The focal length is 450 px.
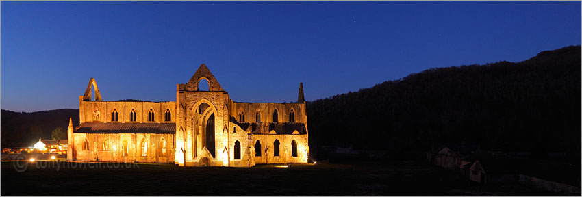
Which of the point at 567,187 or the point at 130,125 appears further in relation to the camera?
the point at 130,125

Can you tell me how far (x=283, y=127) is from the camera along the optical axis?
185 feet

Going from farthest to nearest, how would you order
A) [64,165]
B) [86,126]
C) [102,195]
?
[86,126] → [64,165] → [102,195]

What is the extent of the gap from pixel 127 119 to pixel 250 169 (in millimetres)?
19760

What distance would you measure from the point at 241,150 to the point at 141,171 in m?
11.7

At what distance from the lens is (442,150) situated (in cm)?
5216

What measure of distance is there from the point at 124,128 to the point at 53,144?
1837 cm

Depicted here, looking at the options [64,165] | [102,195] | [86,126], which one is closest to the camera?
[102,195]

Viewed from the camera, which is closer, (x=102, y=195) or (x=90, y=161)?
(x=102, y=195)

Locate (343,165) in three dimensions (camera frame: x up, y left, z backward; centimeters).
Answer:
(-785, -616, -5247)

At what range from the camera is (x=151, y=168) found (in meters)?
43.8

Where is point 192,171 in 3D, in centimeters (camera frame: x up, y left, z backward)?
(-683, 926, -4178)

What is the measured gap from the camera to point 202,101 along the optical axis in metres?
48.8

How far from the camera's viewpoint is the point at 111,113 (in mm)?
54938

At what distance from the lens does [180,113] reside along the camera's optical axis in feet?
157

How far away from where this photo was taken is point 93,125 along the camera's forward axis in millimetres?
53438

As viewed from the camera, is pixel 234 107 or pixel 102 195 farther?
pixel 234 107

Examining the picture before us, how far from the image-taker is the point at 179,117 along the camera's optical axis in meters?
47.9

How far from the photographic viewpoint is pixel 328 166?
4959 centimetres

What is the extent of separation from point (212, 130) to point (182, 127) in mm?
9685

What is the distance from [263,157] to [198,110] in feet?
31.5

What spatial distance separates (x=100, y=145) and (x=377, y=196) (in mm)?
35691

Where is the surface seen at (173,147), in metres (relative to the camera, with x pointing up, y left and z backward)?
(-5.66, 13.59, -51.62)
